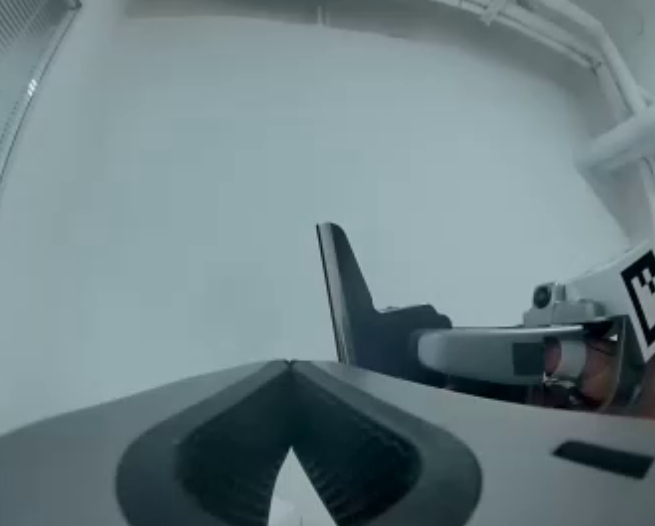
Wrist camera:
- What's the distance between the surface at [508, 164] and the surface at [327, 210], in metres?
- ~1.032 metres
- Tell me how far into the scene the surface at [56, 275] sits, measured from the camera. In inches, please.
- ~35.1 inches
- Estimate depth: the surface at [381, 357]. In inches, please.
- ~7.9 inches
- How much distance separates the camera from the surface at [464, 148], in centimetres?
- ~135.5 centimetres
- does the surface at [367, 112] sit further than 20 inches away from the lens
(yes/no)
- yes
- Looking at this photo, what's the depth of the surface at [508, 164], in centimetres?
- ~141.2 centimetres
